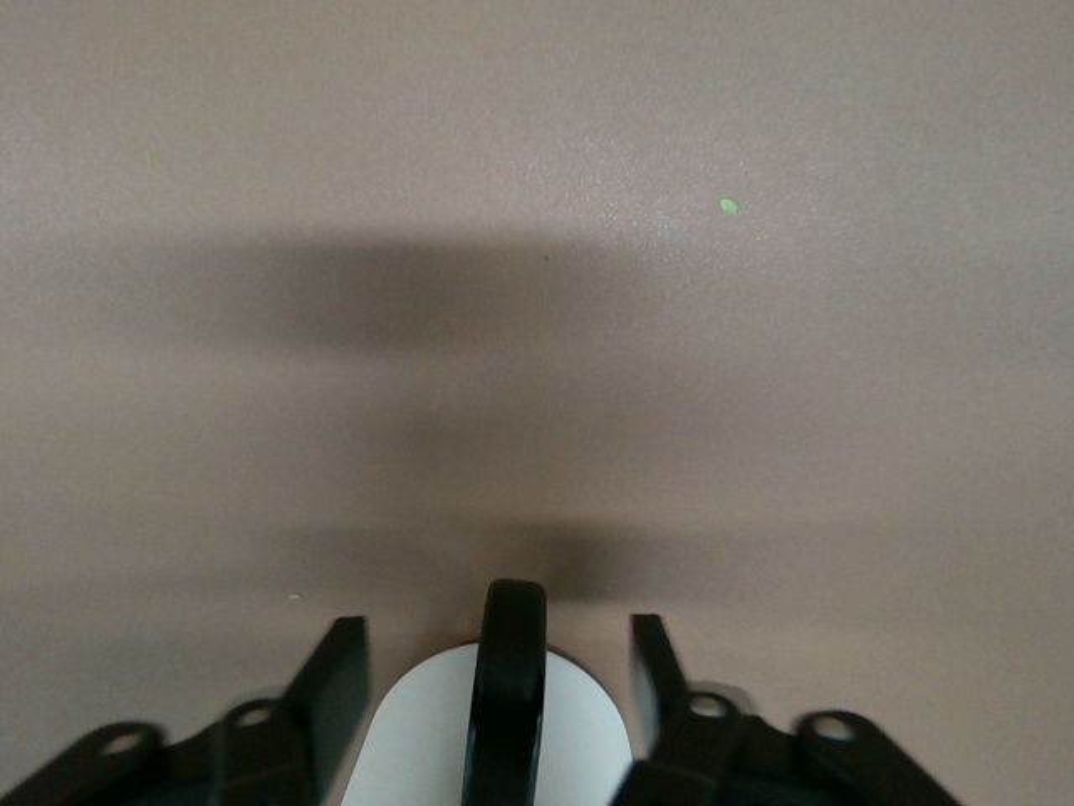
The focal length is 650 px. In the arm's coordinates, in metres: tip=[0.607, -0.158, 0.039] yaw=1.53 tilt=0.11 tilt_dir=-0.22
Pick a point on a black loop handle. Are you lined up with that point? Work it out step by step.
Black loop handle: at (509, 687)
Spot straight below the gripper: (498, 642)
Gap right in the image ≈ 0.003 m
Gap up in the image ≈ -0.004 m
Image right, in the arm's axes = (cos(yaw), sin(yaw)) = (cos(1.53), sin(1.53)) = (0.041, 0.999)
Image up, in the arm's axes = (-sin(yaw), cos(yaw)) = (-0.999, 0.041)
Move = gap right × image right + gap up × image up = 0.003 × (0.041, 0.999) + (-0.004) × (-0.999, 0.041) = (0.004, 0.003) m
Target = tip + move = (0.607, -0.158) + (0.004, 0.003) = (0.611, -0.155) m
Distance to move = √(0.004² + 0.003²) = 0.005 m
Lined up (within 0.02 m)? 0.005 < 0.02, so yes
